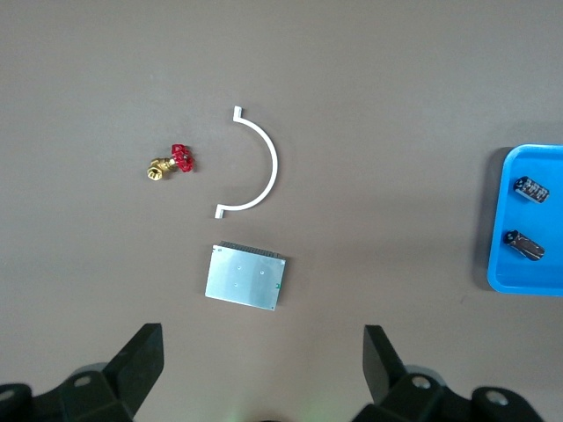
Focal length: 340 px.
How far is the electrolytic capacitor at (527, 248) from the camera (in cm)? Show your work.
Physical span ≈ 7.2 cm
Edges: (505, 233), (541, 257)
Apparent span = sqrt((541 - 505)^2 + (257 - 233)^2) = 43 px
Distance = focal length * physical span / apparent span = 340 * 7.2 / 43 = 56.9 cm
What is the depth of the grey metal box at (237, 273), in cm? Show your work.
Physical span ≈ 13.0 cm
Edges: (209, 267), (281, 283)
Apparent span = sqrt((281 - 209)^2 + (283 - 267)^2) = 74 px
Distance = focal length * physical span / apparent span = 340 * 13.0 / 74 = 59.7 cm
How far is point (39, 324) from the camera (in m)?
0.67
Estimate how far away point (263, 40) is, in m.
0.58
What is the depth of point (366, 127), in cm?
59.5
